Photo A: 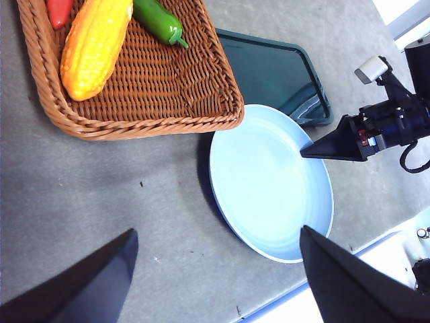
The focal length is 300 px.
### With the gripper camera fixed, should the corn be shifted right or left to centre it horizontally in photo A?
right

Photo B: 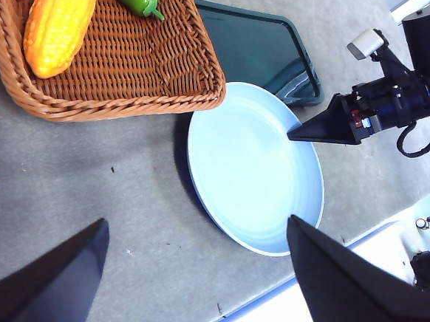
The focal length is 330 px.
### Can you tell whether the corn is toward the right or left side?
left

